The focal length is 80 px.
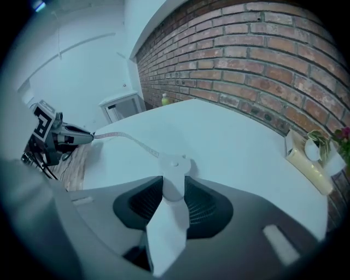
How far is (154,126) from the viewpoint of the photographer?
28.4cm

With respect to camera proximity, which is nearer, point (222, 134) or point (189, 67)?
point (222, 134)

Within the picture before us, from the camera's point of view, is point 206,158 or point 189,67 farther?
point 189,67

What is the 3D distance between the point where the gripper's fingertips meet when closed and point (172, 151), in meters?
0.09

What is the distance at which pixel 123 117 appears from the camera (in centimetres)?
179.7

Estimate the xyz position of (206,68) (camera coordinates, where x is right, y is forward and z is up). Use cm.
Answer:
(17.2, 35.8, 37.7)

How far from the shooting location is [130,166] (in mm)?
168

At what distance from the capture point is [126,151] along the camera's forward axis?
0.20 m

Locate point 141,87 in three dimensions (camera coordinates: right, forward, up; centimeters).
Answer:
(-69.6, 150.7, 104.2)

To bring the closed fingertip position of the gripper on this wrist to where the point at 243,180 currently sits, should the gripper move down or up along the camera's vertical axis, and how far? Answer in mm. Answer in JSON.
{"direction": "down", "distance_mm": 31}

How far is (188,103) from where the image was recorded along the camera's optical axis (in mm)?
451

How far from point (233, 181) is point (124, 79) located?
2.13 m

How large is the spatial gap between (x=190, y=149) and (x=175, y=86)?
0.65 meters

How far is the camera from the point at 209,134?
23.4cm

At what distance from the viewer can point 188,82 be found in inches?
20.18

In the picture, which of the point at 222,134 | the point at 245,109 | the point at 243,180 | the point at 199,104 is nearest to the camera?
the point at 243,180

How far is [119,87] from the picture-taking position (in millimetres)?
1408

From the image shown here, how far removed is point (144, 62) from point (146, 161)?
144.0cm

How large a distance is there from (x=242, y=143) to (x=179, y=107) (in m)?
0.33

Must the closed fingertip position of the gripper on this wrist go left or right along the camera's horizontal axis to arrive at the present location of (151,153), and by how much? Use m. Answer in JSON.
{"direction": "left", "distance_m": 0.050}

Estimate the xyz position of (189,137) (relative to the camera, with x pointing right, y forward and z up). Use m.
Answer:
(0.041, 0.231, -0.001)

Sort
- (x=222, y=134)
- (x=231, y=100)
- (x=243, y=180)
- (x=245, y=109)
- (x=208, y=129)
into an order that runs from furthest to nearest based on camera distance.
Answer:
(x=231, y=100)
(x=245, y=109)
(x=208, y=129)
(x=222, y=134)
(x=243, y=180)

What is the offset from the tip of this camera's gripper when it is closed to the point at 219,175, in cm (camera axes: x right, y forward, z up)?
(9.3, 3.5, -2.1)

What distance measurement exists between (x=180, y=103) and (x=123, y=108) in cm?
179.8

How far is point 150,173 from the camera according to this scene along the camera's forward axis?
0.15m

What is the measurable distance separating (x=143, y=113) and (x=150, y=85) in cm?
101.5

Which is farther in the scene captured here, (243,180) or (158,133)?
(158,133)
